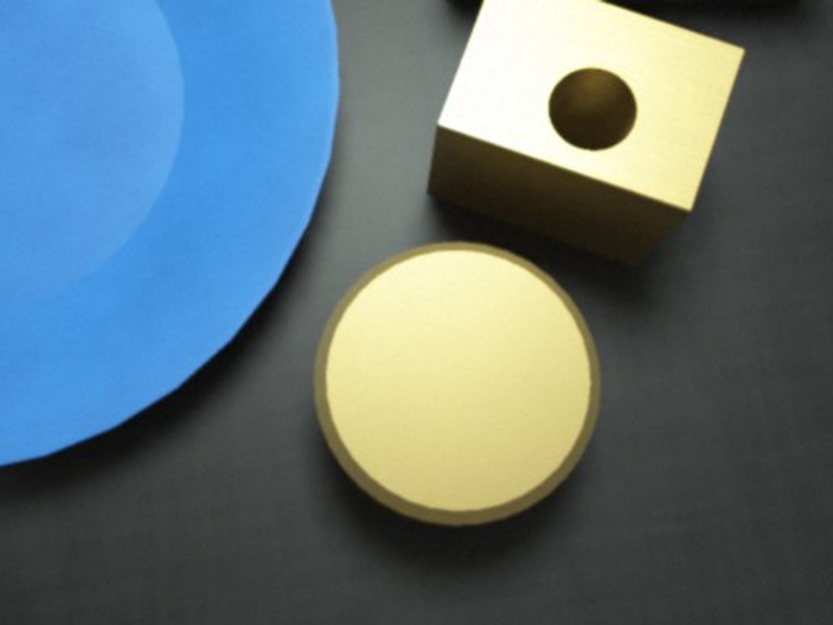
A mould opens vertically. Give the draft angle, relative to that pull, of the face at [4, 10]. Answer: 90°
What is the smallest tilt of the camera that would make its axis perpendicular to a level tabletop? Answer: 13°
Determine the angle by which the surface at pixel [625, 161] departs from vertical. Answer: 90°
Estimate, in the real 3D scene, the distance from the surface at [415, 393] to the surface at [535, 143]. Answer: 7.8 cm
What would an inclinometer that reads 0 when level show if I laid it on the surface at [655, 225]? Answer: 90°
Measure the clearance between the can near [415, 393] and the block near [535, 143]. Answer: 2.0 cm
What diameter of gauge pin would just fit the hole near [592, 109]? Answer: 2.6 cm
